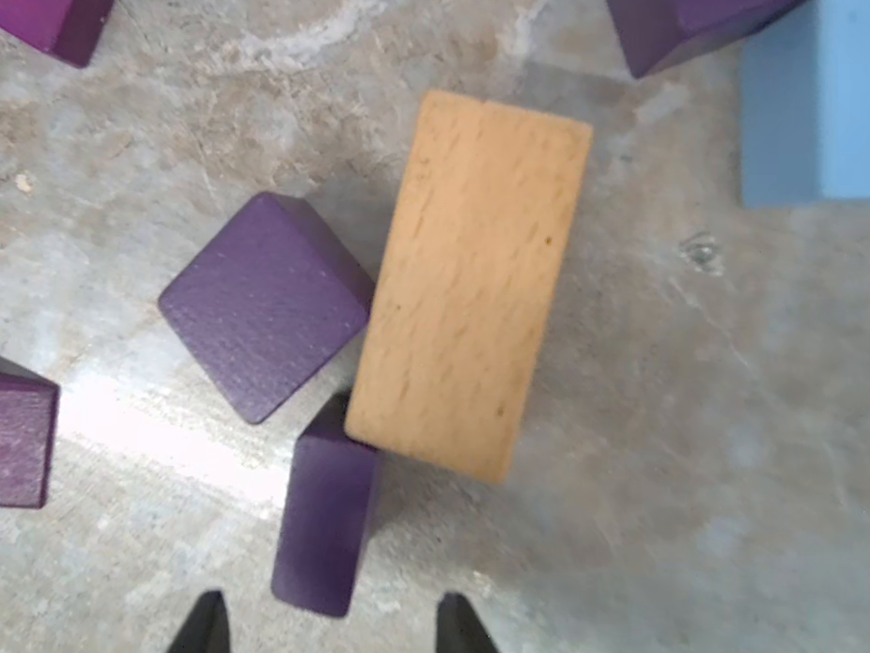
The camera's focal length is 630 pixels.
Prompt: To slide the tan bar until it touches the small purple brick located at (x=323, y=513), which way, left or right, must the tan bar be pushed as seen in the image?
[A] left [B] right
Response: A

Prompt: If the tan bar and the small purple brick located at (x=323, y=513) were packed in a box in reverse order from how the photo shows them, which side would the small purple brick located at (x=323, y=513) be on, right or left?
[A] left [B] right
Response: B

